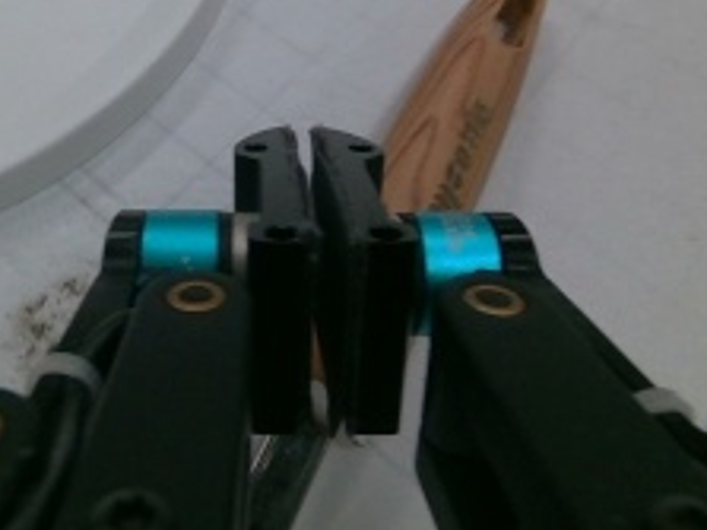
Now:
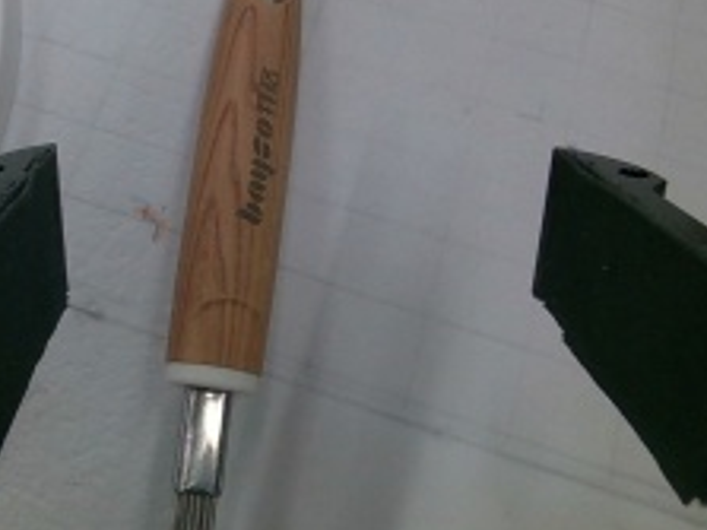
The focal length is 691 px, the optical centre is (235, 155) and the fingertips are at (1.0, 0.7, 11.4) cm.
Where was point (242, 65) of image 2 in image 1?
[456, 87]
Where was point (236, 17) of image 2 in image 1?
[460, 43]
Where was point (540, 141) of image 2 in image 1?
out of view
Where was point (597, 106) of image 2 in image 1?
out of view
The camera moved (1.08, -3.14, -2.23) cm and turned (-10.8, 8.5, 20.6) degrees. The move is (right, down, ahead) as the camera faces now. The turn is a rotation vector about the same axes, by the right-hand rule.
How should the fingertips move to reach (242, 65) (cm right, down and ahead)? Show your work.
Same point in image 1: (456, 87)
Lens distortion: small
With the camera's turn undone = (456, 87) rotated by (10.8, -8.5, -20.6) degrees = (295, -99)
Parallax in y = -99 - 65 = -164 px
Pixels from centre = -99 - 155 = -254 px
Depth = (focal length * move down - pixels from centre * move ahead) / parallax = (691 * (-3.14) - (-254) * (-2.23)) / (-164) = (-2169.74 - 566.42) / (-164) = -2736.16 / (-164) = 16.7 cm
Right of the camera = (x - centre x) * depth / focal length = (242 - 235) * 16.7 / 691 = 0.2 cm
Down from the camera = (y - centre y) * depth / focal length = (65 - 155) * 16.7 / 691 = -2.2 cm
From the fingertips = (right, down, depth) - fingertips = (0.2, -2.2, 16.7) - (1.0, 0.7, 11.4) = (-0.8, -2.9, 5.3) cm
Between the fingers? no
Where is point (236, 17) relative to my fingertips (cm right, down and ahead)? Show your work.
Same point in image 1: (460, 43)
Lens distortion: small
With the camera's turn undone = (460, 43) rotated by (10.8, -8.5, -20.6) degrees = (285, -145)
Parallax in y = -145 - 17 = -162 px
Pixels from centre = -145 - 155 = -300 px
Depth = (focal length * move down - pixels from centre * move ahead) / parallax = (691 * (-3.14) - (-300) * (-2.23)) / (-162) = (-2169.74 - 669) / (-162) = -2838.74 / (-162) = 17.5 cm
Right of the camera = (x - centre x) * depth / focal length = (236 - 235) * 17.5 / 691 = 0.0 cm
Down from the camera = (y - centre y) * depth / focal length = (17 - 155) * 17.5 / 691 = -3.5 cm
From the fingertips = (right, down, depth) - fingertips = (0.0, -3.5, 17.5) - (1.0, 0.7, 11.4) = (-1.0, -4.2, 6.1) cm
Between the fingers? no
